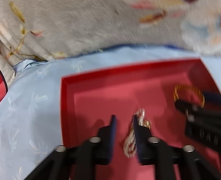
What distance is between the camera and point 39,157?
0.15 m

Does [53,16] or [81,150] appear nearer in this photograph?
[81,150]

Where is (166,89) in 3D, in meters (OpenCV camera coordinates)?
(0.099, -0.002, 0.187)

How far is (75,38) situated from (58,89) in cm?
11.9

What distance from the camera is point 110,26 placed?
8.21 inches

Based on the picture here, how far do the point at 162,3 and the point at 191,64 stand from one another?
129 mm

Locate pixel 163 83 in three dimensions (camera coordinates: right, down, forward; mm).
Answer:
(95, -11, 192)

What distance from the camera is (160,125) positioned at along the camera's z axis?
6.23 inches

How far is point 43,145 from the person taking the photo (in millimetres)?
159

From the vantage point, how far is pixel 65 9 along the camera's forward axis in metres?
0.17

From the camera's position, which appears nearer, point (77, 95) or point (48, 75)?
point (77, 95)

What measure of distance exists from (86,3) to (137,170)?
27.8 centimetres

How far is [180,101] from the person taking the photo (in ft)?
0.45

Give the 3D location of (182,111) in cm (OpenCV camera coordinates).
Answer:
(9.2, 2.8, 12.6)

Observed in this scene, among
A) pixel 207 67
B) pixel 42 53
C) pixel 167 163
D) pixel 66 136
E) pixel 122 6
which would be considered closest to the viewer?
pixel 167 163

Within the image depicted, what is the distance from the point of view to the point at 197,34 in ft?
0.62

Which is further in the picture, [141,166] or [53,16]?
[53,16]

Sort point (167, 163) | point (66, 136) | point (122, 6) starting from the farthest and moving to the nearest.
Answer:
point (122, 6), point (66, 136), point (167, 163)

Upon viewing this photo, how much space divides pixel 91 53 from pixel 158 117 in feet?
0.68

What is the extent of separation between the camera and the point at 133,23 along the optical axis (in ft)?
0.65

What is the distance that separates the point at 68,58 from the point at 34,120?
171mm

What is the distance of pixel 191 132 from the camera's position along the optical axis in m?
0.08

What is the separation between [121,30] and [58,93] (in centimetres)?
17.9
